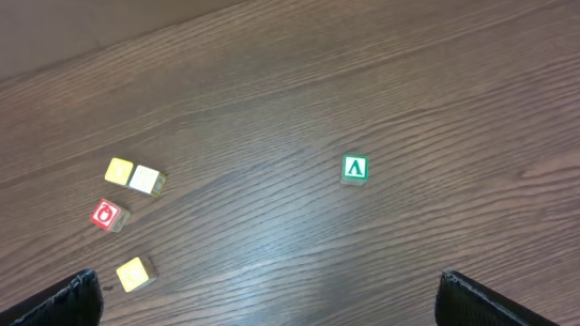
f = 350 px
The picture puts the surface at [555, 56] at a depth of 489 millimetres.
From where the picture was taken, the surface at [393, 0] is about 519 millimetres away.
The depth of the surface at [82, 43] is 490 millimetres.
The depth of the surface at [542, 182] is 442 millimetres.
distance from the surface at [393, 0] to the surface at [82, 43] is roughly 463 millimetres
